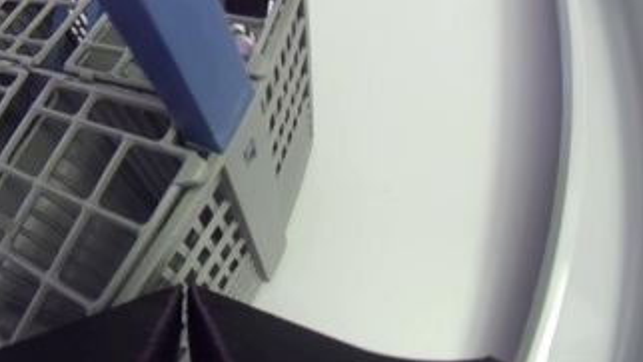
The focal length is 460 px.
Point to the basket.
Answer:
(68, 181)

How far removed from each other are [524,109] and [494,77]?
0.027 meters

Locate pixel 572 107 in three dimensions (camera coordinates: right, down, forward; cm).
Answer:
(12.4, -3.3, 19.4)

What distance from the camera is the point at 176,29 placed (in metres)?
0.082

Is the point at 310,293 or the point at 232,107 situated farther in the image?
the point at 310,293

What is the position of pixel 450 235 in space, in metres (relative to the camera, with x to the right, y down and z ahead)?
(0.064, 0.026, 0.215)

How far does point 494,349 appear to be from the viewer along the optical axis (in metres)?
0.191

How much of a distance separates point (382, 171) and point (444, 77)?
7.4 centimetres

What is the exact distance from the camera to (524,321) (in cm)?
19.6

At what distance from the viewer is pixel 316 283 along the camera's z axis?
0.675 feet

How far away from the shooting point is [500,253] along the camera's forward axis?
0.692 feet

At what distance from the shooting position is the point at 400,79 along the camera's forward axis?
25.7 cm

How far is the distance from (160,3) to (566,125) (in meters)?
0.196

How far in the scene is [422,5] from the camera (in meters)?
0.285

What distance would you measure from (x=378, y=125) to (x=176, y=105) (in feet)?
0.525

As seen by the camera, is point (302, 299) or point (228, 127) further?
point (302, 299)

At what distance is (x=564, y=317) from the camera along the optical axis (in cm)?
19.4

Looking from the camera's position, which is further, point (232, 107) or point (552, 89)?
point (552, 89)
